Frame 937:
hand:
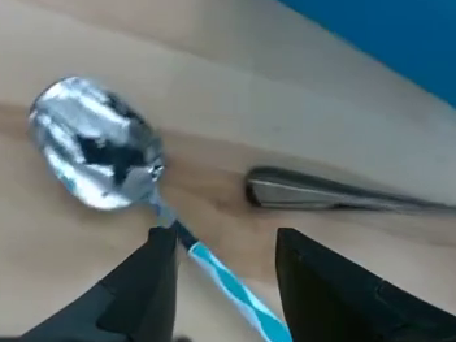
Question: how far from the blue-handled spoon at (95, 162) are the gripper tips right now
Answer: Approx. 0.082m

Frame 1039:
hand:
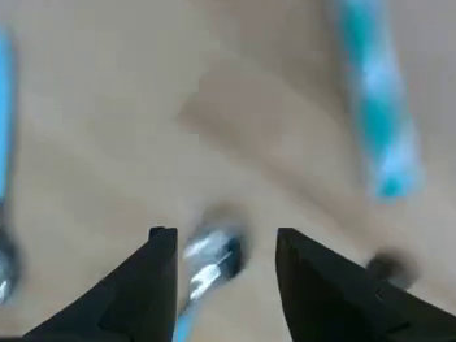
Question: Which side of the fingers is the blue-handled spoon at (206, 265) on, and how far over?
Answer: Left by 0.006m

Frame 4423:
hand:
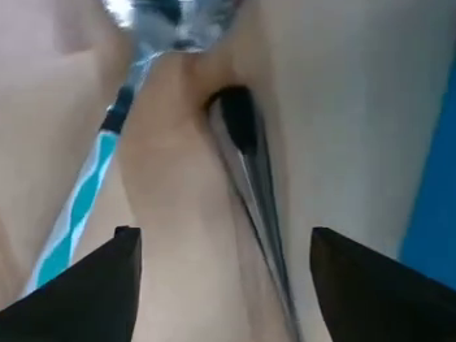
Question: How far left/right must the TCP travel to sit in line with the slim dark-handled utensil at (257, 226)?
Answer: Right by 0.013m

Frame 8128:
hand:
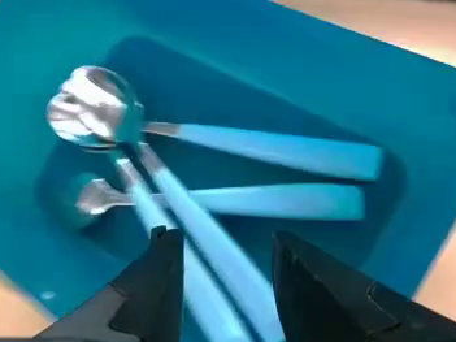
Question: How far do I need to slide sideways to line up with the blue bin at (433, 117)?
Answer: Right by 0.067m

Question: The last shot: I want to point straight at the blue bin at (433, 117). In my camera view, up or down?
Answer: Up

